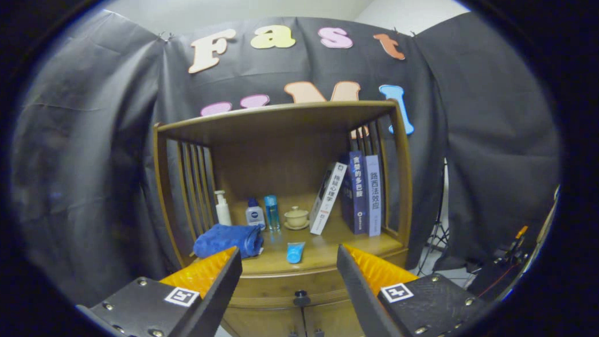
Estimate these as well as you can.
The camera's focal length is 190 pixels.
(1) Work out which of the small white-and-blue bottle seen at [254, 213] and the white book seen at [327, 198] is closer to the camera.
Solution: the white book
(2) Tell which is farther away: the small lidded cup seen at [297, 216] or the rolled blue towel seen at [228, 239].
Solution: the small lidded cup
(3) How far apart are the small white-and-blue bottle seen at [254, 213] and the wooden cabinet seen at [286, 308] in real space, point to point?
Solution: about 14.6 inches
